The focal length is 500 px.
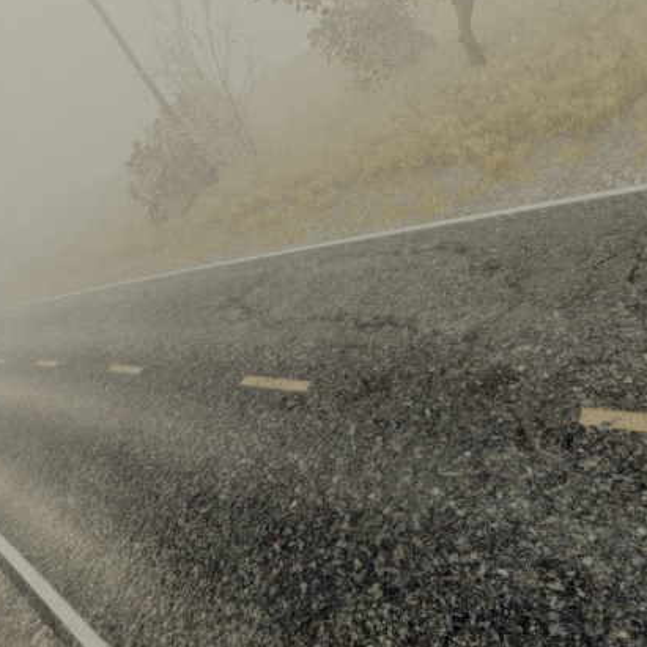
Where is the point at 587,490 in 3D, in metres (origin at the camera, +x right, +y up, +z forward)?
(2.05, -1.28, 3.91)

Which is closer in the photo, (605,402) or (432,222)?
(605,402)

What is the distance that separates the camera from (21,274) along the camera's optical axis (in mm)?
31883

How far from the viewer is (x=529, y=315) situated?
557cm

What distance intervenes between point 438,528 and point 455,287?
10.9ft

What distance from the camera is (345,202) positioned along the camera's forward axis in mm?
11696

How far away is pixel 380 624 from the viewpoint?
13.5ft

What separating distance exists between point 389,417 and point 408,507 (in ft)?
3.71

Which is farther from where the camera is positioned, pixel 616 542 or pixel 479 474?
pixel 479 474

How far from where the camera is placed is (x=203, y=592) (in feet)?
17.7

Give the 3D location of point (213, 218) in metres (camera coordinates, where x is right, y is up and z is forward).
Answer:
(-3.75, 3.65, 17.19)

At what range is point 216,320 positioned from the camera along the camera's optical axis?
33.5ft

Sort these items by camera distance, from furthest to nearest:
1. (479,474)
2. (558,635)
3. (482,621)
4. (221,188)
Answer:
(221,188) → (479,474) → (482,621) → (558,635)

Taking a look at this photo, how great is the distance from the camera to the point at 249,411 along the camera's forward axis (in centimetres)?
720

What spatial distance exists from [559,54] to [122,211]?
79.4 feet

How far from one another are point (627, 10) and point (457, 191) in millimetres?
6334

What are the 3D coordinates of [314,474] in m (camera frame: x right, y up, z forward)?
(-0.10, -1.66, 5.65)

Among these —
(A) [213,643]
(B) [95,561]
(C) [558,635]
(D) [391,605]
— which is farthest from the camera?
(B) [95,561]

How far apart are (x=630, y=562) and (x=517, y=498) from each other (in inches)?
35.6

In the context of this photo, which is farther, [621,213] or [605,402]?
[621,213]

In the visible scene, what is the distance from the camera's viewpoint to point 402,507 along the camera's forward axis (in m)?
4.73

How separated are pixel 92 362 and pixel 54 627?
691cm

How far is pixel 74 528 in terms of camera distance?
765cm
